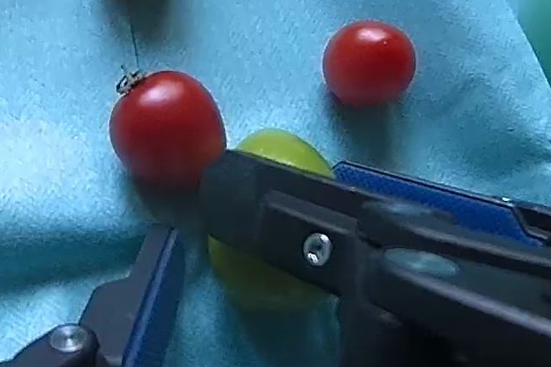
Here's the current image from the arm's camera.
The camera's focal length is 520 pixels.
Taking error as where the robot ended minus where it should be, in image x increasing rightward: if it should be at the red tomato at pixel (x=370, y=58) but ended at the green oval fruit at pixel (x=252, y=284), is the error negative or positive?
negative
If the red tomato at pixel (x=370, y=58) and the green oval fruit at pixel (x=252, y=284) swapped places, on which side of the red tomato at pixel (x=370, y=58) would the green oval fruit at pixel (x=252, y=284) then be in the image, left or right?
right
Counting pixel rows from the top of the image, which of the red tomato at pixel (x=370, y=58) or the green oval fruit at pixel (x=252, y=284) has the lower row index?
the red tomato
